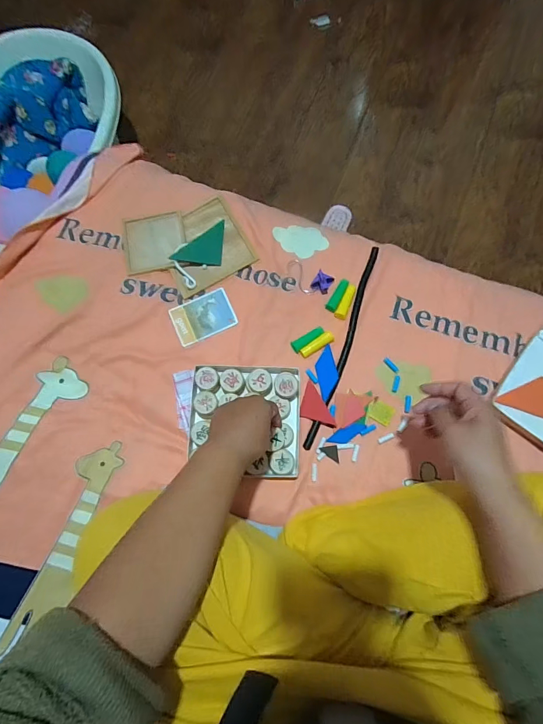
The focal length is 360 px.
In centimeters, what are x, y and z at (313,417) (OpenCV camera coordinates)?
(6.3, 8.5, 54.5)

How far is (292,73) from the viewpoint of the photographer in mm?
1307

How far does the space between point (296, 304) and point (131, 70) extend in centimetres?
132.5

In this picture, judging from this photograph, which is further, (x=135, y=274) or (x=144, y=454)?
(x=135, y=274)

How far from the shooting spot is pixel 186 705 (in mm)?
313

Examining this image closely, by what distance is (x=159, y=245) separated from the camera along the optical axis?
622 millimetres

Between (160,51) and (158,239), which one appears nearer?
(158,239)

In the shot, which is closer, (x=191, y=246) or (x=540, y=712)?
(x=540, y=712)

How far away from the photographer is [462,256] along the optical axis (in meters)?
1.111

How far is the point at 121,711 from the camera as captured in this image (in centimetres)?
21.7

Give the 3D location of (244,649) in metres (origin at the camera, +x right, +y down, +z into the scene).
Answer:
(-0.026, 0.271, 0.337)

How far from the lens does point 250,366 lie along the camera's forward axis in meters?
0.566

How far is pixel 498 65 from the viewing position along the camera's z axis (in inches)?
51.16

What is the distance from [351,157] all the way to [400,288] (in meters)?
0.847

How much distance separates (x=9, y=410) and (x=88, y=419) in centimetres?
12.0

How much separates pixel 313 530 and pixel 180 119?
55.23 inches

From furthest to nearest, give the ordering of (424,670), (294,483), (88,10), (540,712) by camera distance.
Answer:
(88,10), (294,483), (424,670), (540,712)

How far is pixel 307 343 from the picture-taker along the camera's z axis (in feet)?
1.889

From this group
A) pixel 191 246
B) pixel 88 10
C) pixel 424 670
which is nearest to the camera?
pixel 424 670

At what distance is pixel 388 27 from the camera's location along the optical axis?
1.385m

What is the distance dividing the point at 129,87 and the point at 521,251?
4.759ft

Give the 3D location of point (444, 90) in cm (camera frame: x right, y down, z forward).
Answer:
(61.2, -96.1, 126.8)

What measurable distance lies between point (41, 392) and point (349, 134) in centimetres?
126.5
